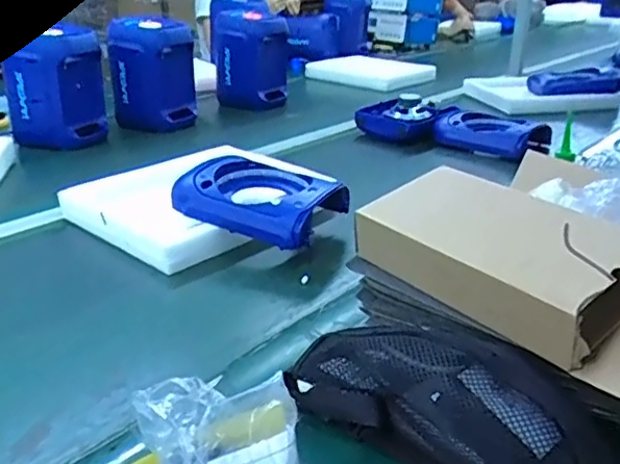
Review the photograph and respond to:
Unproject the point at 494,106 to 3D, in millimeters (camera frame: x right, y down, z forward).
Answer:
(464, -316, 1549)

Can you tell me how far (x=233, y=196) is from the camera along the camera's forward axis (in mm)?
896

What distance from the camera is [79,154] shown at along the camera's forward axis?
4.200 ft

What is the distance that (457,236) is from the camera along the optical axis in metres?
0.531

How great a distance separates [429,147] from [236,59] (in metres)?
0.530

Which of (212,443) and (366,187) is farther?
(366,187)

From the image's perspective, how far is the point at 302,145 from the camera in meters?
1.405

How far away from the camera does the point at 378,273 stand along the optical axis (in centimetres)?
58.0

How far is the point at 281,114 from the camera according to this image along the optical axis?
5.140 feet

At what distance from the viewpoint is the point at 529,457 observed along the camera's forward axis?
1.398ft

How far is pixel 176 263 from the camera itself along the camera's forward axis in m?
0.814

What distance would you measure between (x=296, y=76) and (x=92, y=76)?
83.1 cm

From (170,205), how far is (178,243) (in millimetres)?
88

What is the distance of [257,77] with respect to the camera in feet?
4.933

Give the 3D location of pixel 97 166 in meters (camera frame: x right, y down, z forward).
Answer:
(-0.444, -0.136, 1.311)

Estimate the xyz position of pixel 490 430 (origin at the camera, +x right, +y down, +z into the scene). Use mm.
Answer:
(131, 144, 444)

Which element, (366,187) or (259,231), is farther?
(366,187)

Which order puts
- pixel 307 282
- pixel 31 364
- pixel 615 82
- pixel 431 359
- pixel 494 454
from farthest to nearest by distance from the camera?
pixel 615 82
pixel 307 282
pixel 31 364
pixel 431 359
pixel 494 454

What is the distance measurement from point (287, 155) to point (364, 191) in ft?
0.637

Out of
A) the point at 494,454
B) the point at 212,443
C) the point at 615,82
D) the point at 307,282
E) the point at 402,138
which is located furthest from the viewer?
the point at 615,82

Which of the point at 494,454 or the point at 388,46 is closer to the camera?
the point at 494,454

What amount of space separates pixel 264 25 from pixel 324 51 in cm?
70.1

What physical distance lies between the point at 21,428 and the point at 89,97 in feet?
2.712
